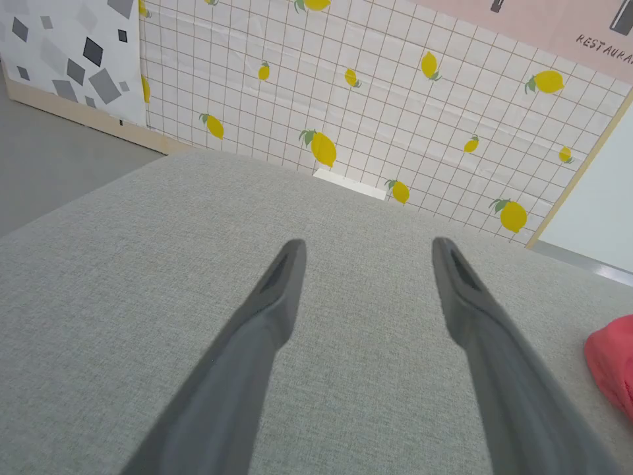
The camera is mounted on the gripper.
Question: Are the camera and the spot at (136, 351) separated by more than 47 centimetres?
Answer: No.

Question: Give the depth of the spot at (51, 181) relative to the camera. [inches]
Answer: Approximately 36.7 inches.

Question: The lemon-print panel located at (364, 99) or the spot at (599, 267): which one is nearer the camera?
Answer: The lemon-print panel located at (364, 99).

